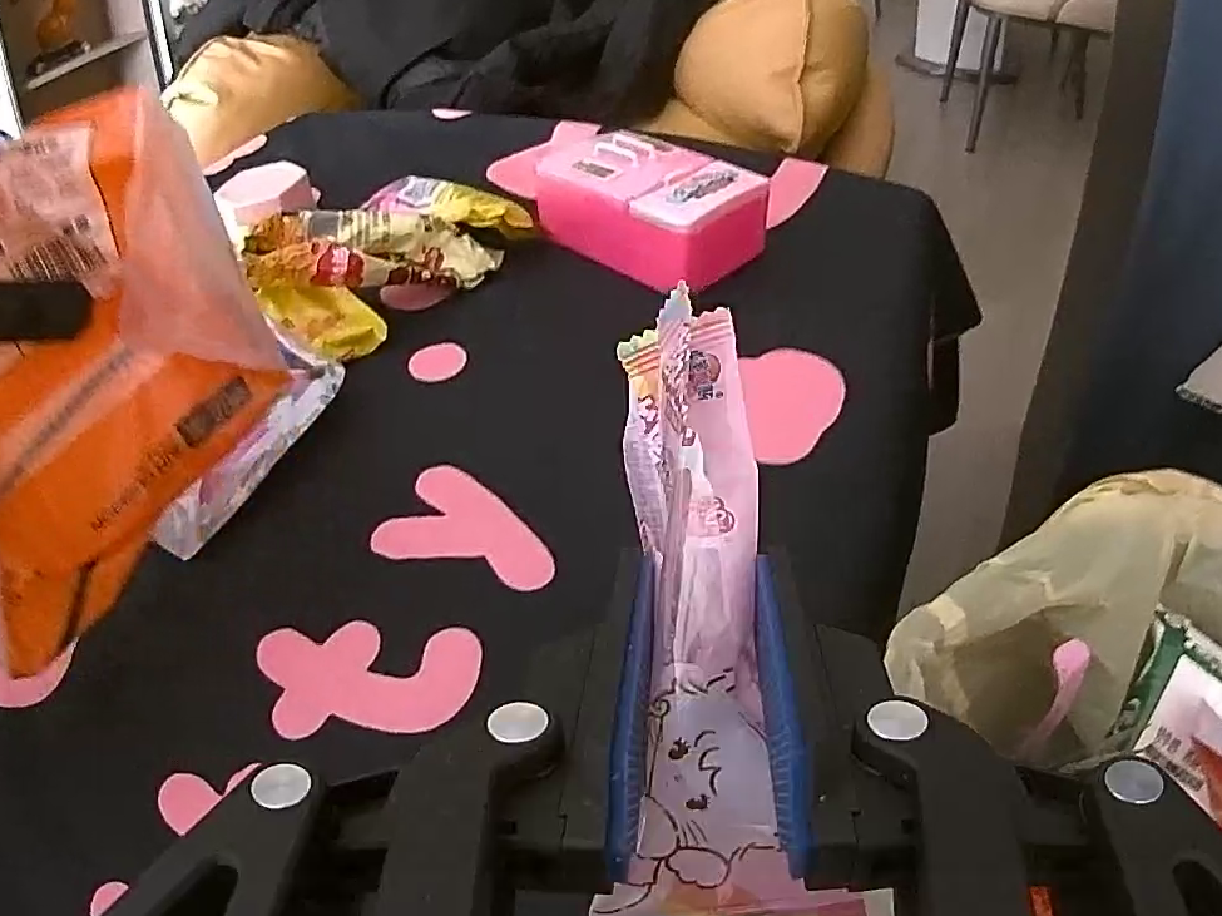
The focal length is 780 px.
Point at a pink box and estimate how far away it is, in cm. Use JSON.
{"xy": [659, 214], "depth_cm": 36.9}
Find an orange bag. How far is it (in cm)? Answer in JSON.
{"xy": [47, 491], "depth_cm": 17.4}
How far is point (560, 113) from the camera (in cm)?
62.5
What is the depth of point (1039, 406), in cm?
83.5
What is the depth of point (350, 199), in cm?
47.3
